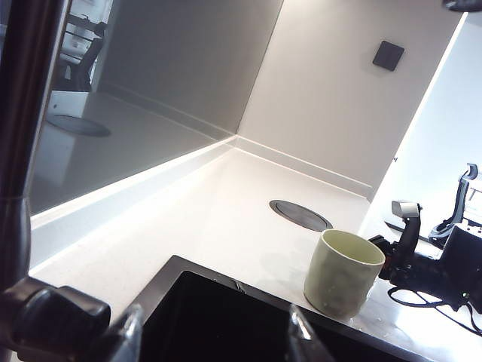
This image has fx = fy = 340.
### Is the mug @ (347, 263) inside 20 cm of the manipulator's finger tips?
no

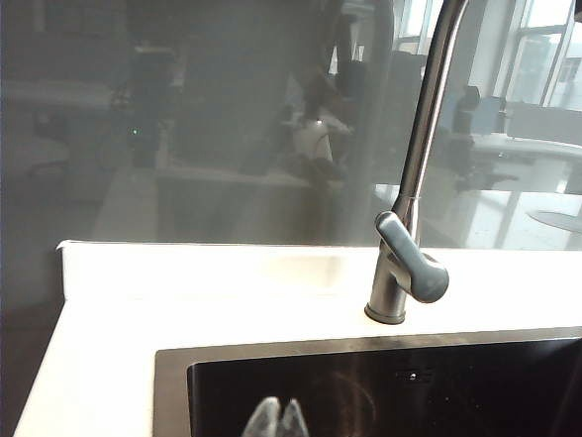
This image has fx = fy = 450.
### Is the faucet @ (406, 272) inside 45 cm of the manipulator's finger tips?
yes

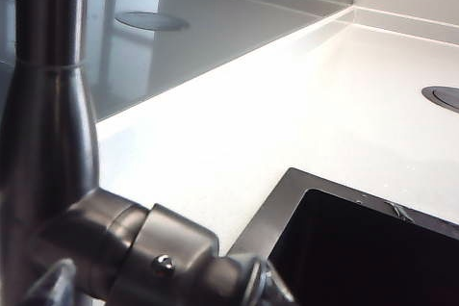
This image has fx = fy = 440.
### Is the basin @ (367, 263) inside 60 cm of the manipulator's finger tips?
yes

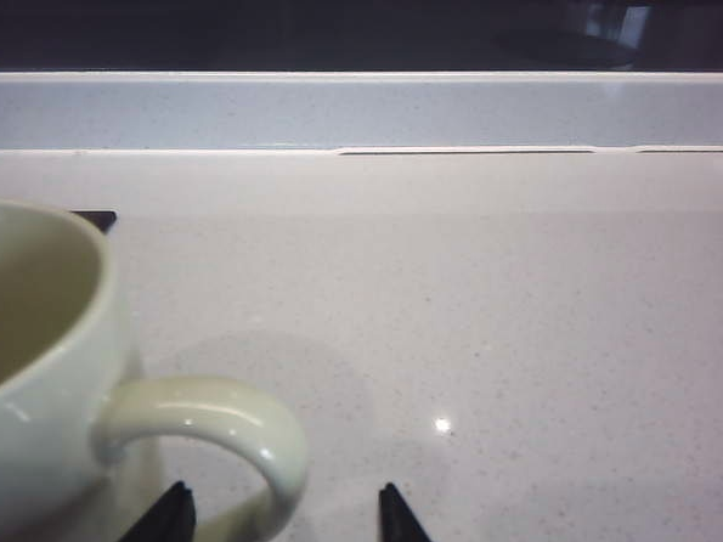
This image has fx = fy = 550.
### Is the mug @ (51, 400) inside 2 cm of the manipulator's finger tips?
no

